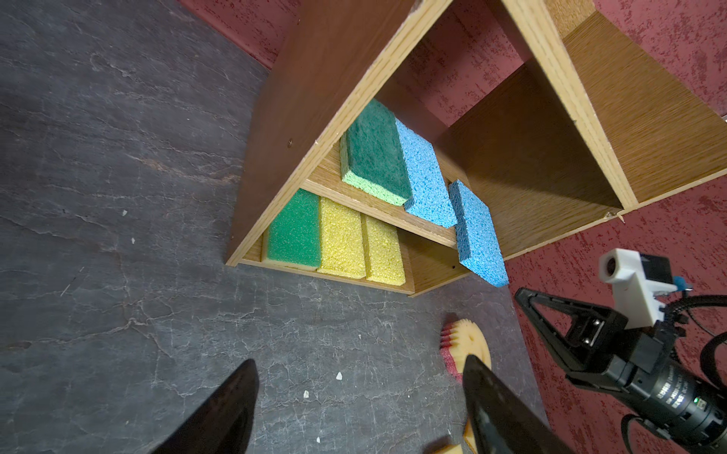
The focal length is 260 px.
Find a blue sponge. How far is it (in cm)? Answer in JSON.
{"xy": [478, 248], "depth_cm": 30.4}
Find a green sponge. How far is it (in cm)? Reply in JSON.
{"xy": [372, 155], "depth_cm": 22.9}
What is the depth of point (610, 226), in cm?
69.4
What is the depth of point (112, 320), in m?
0.216
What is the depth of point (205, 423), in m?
0.066
